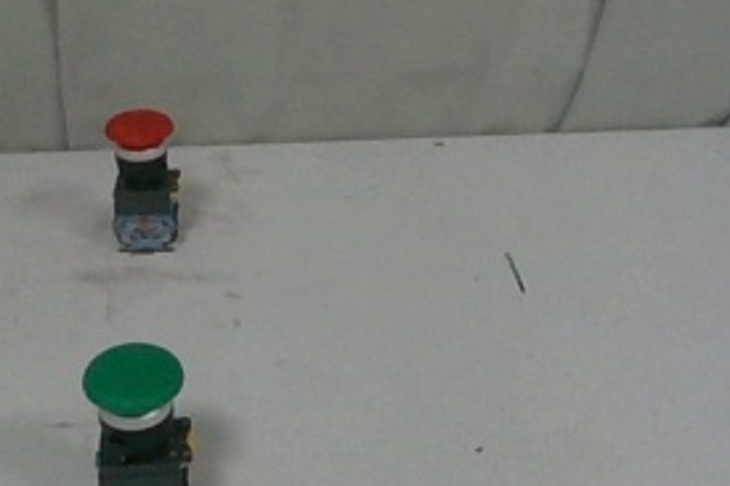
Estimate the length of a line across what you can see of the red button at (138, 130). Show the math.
Actual size ≈ 3.7 cm
Edge pixels: (107, 130), (173, 130)
Size in pixels = 173 - 107 = 66 px
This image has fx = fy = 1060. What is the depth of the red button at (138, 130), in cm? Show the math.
Distance = focal length * actual size / size in pixels = 1060 * 3.7 / 66 = 59.4 cm
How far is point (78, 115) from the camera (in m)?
0.699
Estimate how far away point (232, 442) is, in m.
0.475
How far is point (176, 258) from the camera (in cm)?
60.3
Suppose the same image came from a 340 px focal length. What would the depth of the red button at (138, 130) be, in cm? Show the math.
Distance = focal length * actual size / size in pixels = 340 * 3.7 / 66 = 19.1 cm
